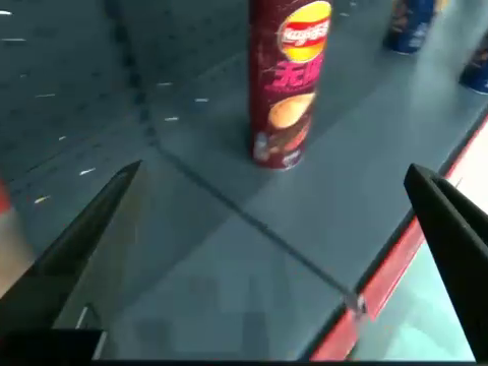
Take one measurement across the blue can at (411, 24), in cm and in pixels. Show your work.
Actual span ≈ 5.9 cm
Edge pixels: (391, 19), (428, 29)
Apparent span = √((428 − 391)² + (29 − 19)²) = 38 px
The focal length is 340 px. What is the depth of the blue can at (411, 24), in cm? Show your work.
Distance from the camera = focal length × actual span ÷ apparent span = 340 × 5.9 ÷ 38 = 52.8 cm
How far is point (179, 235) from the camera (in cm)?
34.4
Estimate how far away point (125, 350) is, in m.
0.276
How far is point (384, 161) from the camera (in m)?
0.409
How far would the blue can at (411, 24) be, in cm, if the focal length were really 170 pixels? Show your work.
Distance from the camera = focal length × actual span ÷ apparent span = 170 × 5.9 ÷ 38 = 26.4 cm
